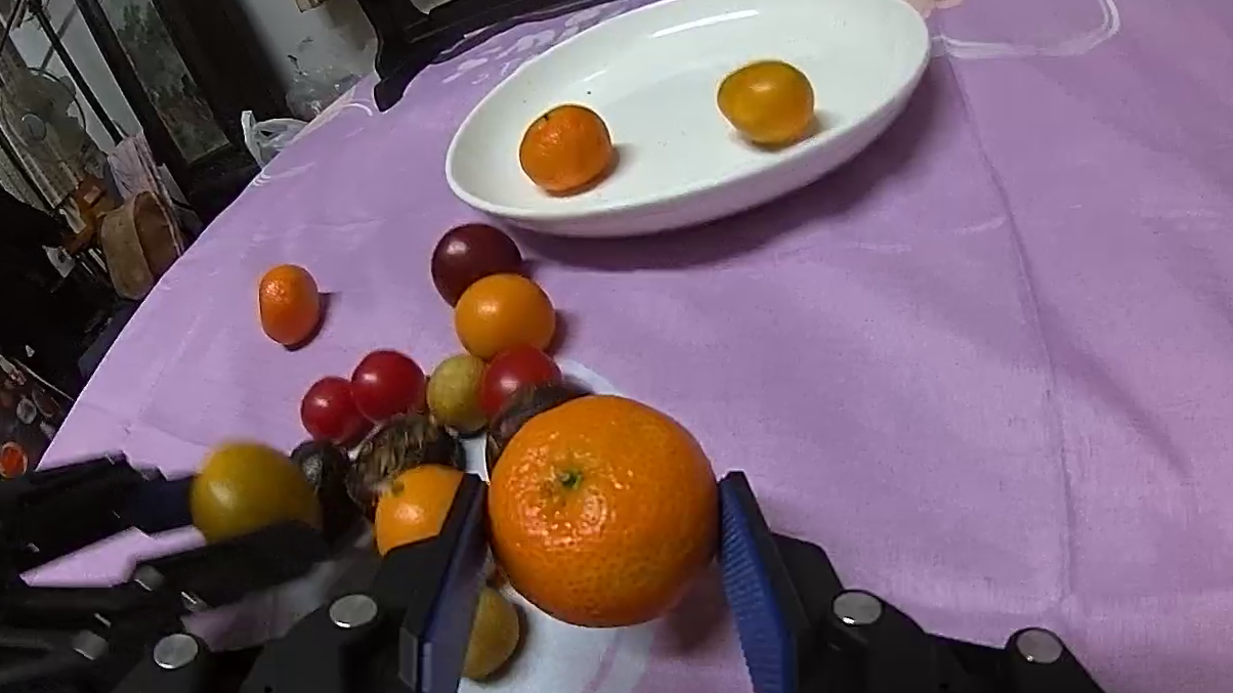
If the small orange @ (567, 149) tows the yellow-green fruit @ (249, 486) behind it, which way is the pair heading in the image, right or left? right
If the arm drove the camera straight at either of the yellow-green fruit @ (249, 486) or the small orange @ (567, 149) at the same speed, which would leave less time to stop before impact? the yellow-green fruit
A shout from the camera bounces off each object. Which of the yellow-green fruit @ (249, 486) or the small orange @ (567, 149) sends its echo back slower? the small orange
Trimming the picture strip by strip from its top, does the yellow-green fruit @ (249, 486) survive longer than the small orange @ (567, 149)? yes
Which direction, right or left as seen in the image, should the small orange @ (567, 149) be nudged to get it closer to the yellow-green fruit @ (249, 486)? left
